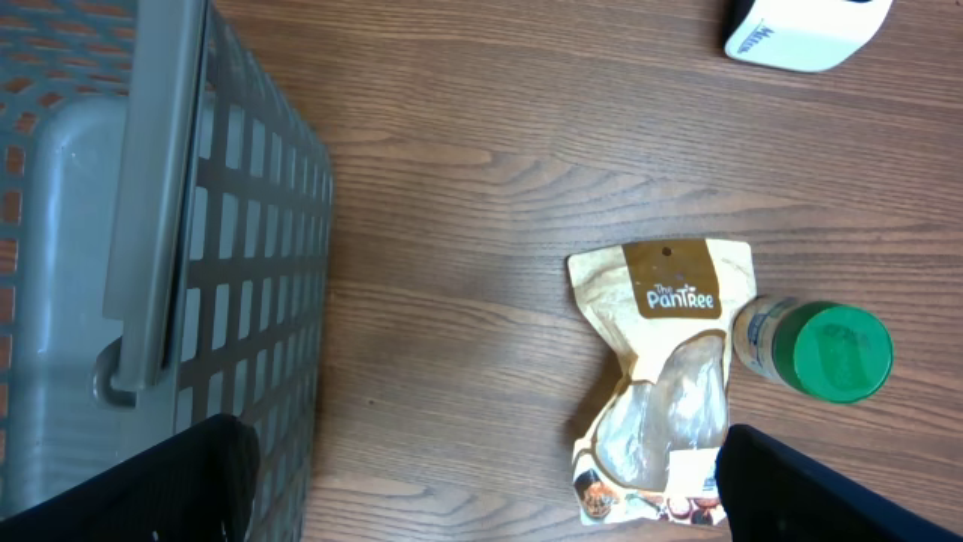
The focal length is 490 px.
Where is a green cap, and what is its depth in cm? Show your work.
Position in the image: (834, 341)
Endpoints: (819, 398), (847, 305)
Apparent span = sqrt((847 - 819)**2 + (398 - 305)**2) = 97 px
Physical span ~ 6.4 cm
Distance = focal length * physical span / apparent span = 490 * 6.4 / 97 = 32.3 cm
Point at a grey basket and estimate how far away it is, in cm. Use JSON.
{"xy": [166, 172], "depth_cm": 12.7}
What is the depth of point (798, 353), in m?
0.320
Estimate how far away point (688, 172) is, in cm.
40.3
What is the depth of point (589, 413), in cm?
40.8
